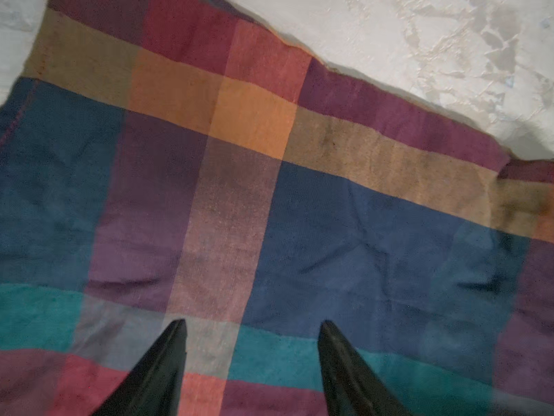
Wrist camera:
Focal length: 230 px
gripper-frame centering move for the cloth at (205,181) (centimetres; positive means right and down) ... (-2.8, -3.0)
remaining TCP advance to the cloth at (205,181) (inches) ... 3.2
